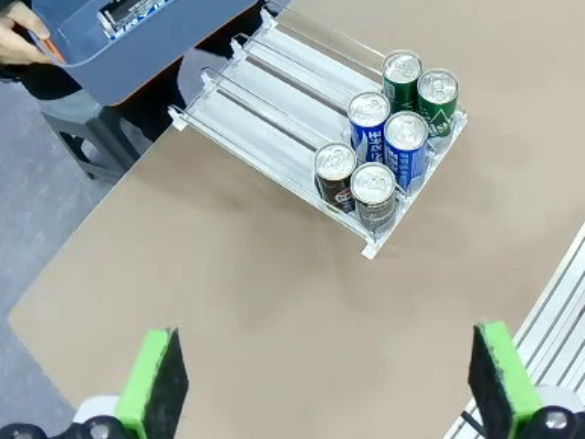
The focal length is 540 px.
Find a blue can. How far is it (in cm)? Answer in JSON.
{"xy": [405, 130], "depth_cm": 62.7}
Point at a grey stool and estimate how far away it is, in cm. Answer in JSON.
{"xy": [79, 120], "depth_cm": 144.8}
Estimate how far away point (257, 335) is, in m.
0.686
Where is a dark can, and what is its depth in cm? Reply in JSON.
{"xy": [334, 162], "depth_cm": 64.1}
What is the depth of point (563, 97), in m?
0.781
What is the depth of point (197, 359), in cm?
67.9
